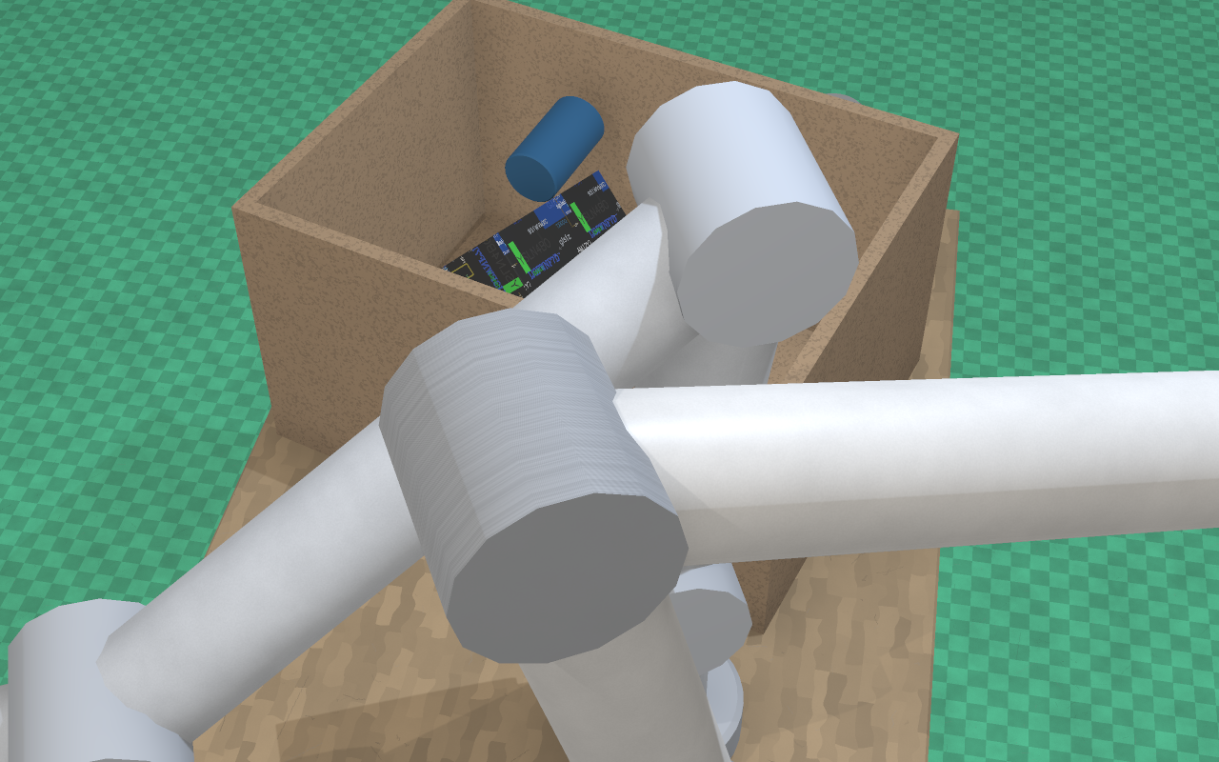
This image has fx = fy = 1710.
Query: From where this photo was taken, how far away is the cylinder @ column 554, row 149?
Result: Approximately 125.4 cm.
Query: From where this photo was taken, how far away is the surface at column 1069, row 724?
Result: Approximately 195.5 cm.
Query: From where this photo was taken, how far away is the surface at column 502, row 719?
Result: Approximately 110.9 cm.
